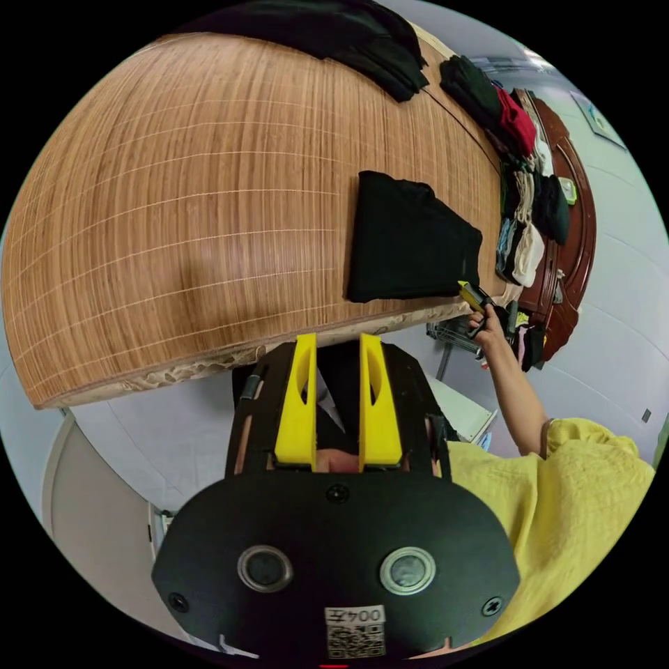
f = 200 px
Between point (205, 439) and point (240, 286), the one closer to the camera is point (240, 286).
Between point (205, 439) and point (404, 242), the distance is 1.354 m.
Of point (459, 217) and point (404, 242), the more remote from the camera is point (459, 217).
